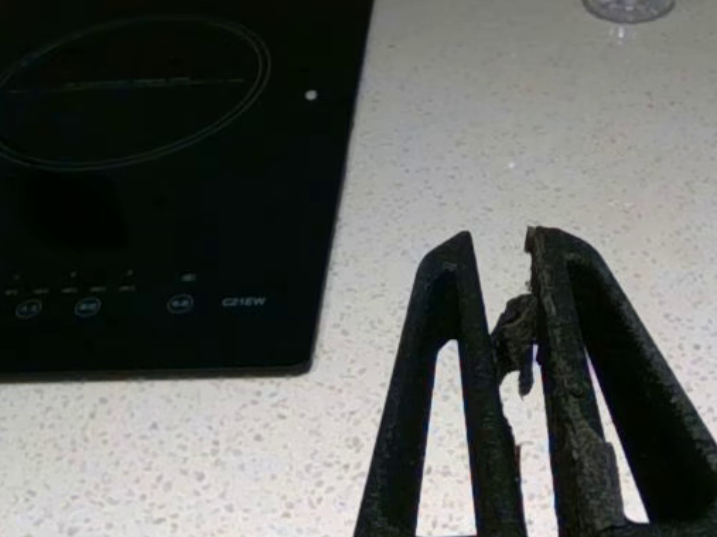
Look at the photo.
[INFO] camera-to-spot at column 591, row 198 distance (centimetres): 47
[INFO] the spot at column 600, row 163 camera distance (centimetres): 49
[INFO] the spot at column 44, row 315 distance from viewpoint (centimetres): 45
